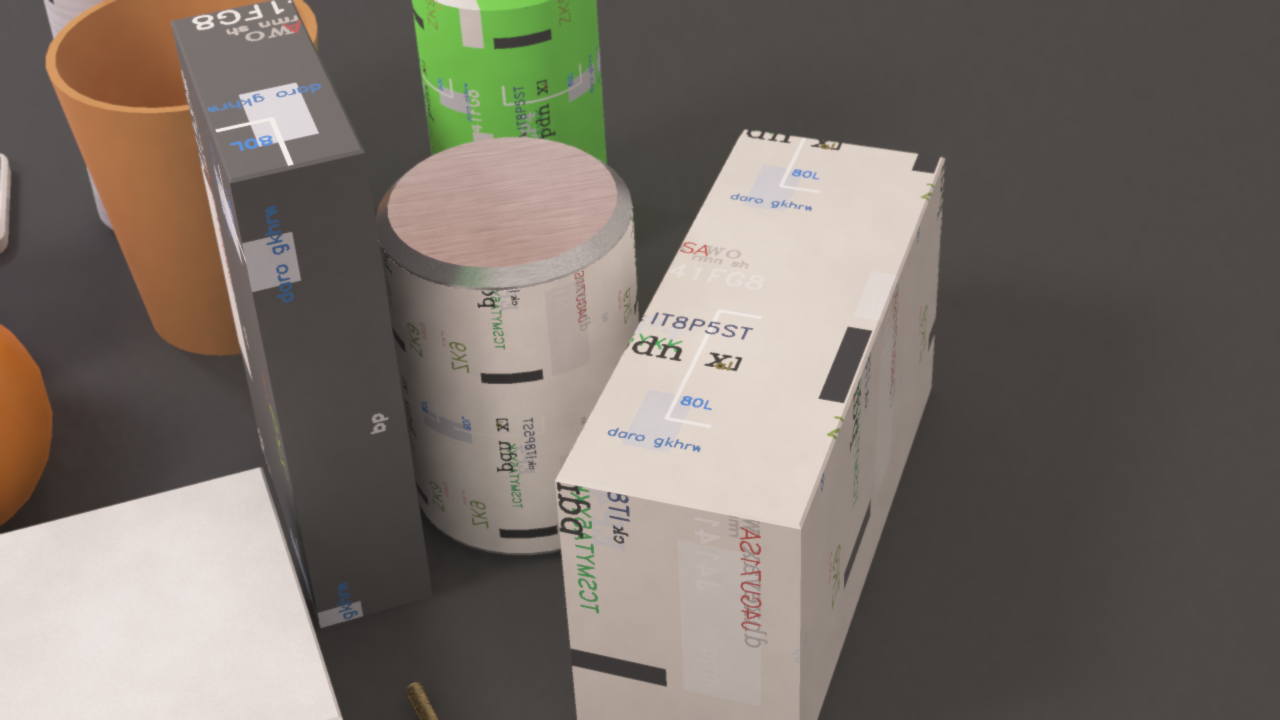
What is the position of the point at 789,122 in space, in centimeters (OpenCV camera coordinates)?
(6.0, -9.5, 80.8)

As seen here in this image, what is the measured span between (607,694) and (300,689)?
8.7cm

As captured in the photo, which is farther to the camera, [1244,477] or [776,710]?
[1244,477]

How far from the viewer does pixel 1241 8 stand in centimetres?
86.3

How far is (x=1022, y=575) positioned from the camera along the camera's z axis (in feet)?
1.985

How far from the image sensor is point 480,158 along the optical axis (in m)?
0.595

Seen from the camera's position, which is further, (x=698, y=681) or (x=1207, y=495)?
(x=1207, y=495)

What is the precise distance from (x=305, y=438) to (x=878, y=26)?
1.316ft

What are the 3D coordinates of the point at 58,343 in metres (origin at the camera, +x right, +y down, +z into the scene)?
(-0.206, -0.006, 0.715)

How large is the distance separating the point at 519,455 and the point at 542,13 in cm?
16.1

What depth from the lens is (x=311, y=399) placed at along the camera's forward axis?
1.798 feet

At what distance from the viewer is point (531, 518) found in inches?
23.84

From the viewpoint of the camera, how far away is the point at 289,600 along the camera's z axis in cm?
54.3

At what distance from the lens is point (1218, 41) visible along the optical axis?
84.3cm

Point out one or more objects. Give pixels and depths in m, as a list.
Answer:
- box (307, 303): 0.529 m

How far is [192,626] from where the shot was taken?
1.761 feet

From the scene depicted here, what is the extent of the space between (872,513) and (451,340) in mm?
136

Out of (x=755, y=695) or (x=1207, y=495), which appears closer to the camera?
(x=755, y=695)
